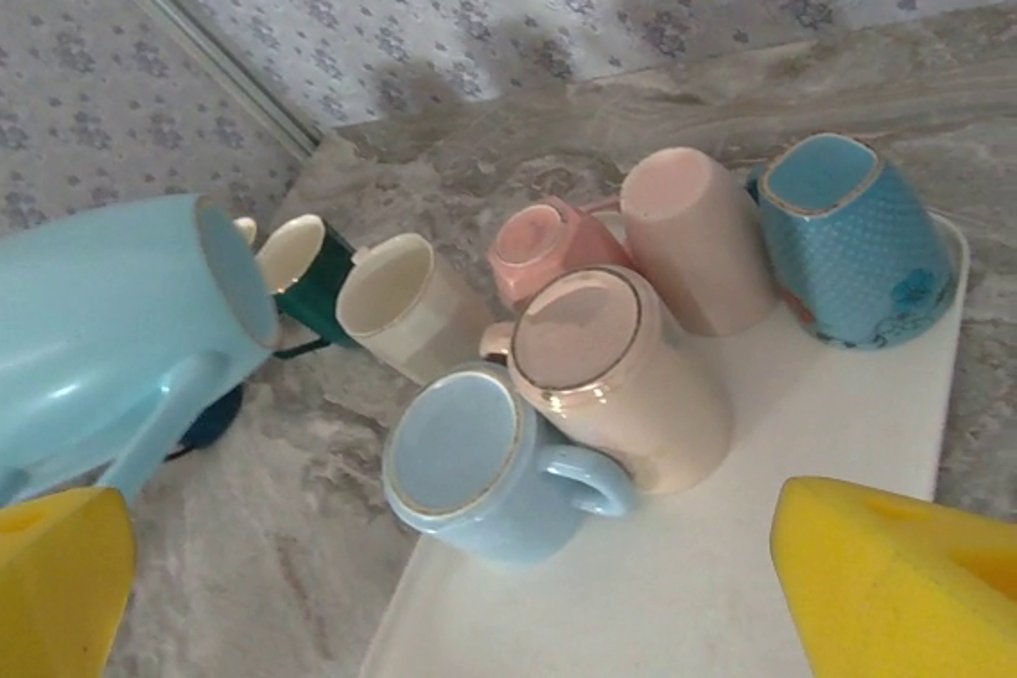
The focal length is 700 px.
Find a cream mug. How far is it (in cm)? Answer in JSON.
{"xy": [596, 354], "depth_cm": 33.5}
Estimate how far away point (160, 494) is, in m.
0.683
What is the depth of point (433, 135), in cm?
79.1
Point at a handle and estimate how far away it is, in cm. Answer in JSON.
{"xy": [605, 492], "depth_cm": 36.4}
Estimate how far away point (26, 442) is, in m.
0.199
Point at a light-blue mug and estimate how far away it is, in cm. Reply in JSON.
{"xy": [58, 350], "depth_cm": 19.3}
